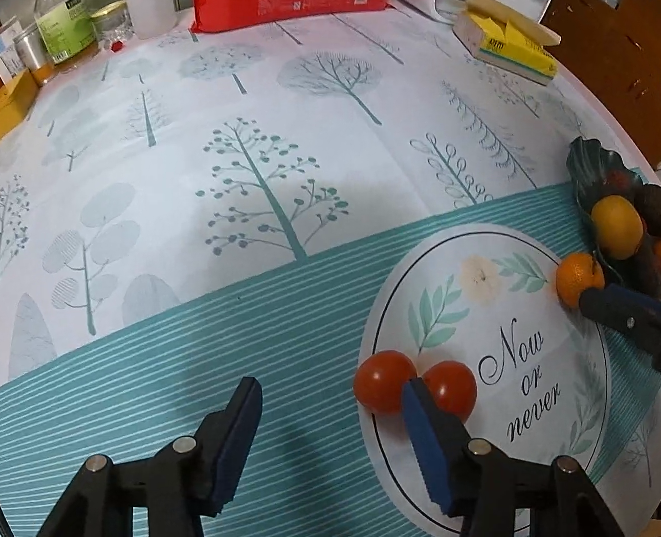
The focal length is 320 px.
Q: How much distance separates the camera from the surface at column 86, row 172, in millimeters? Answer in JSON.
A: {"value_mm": 178}
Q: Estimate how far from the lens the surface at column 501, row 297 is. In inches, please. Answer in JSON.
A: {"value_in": 6.7}
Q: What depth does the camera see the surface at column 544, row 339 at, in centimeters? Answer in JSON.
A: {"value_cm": 16.2}
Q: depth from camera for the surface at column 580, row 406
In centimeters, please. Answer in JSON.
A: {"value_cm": 14.5}
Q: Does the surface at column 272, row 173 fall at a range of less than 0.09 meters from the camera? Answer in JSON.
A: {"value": false}
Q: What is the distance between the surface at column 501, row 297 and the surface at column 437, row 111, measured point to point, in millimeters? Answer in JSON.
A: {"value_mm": 168}
